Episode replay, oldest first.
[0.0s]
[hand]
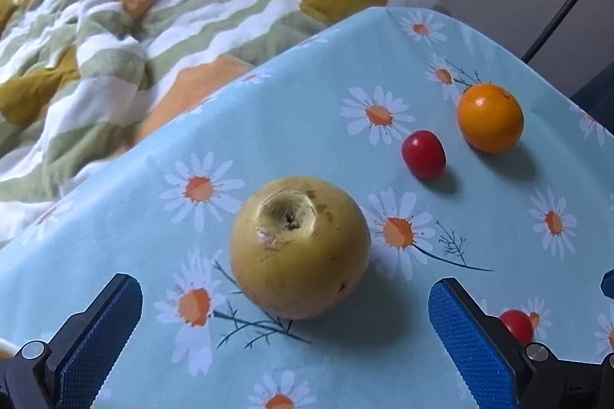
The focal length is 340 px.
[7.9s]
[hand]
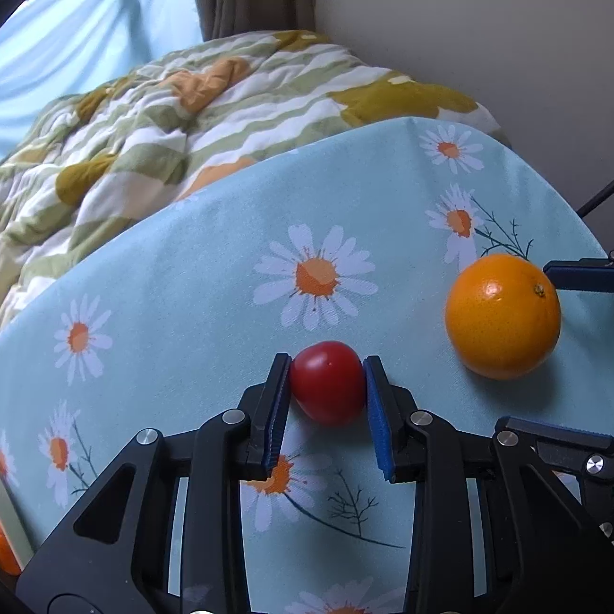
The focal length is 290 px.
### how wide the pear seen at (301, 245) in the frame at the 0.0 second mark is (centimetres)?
6.5 cm.

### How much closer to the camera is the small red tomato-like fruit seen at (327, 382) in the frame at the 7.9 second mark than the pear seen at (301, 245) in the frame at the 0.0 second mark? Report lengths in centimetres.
3.9 cm.

